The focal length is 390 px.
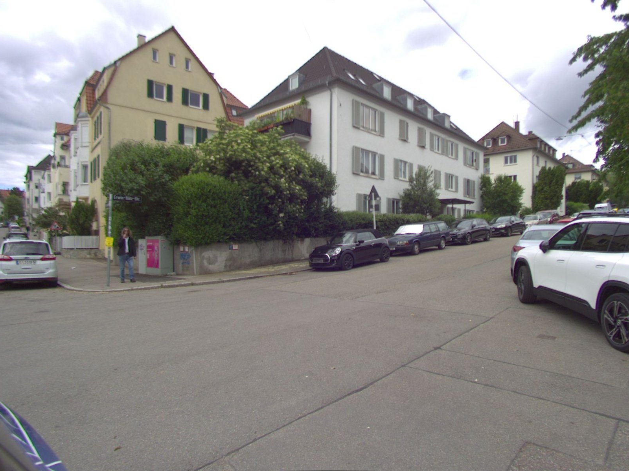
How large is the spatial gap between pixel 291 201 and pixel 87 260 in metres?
19.2

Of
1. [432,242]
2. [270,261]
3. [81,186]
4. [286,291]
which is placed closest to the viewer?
[286,291]

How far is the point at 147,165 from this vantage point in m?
14.4

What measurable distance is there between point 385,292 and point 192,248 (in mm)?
8406

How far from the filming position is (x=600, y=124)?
27.5 ft

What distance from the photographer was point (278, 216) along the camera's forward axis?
16.3m

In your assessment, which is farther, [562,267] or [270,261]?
[270,261]

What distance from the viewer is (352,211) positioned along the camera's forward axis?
67.8 ft

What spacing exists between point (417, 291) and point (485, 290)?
145cm

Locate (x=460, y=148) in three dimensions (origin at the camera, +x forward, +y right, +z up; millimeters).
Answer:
(36254, 13719, 7953)

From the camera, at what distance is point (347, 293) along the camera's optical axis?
29.7 ft

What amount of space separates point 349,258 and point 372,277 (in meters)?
3.41

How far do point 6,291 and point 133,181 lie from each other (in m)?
5.01

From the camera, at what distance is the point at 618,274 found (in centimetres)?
461

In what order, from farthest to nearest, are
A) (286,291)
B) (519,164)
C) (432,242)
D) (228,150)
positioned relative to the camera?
(519,164) → (432,242) → (228,150) → (286,291)

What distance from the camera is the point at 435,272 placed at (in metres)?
11.9

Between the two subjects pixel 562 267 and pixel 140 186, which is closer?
pixel 562 267

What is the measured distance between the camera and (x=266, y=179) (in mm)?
15231

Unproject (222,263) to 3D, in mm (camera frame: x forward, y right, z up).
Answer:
(15121, -3473, -1049)

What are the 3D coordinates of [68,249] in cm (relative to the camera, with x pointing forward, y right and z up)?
(3074, -1867, -102)

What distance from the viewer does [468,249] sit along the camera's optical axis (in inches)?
678

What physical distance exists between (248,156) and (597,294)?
12.7 meters
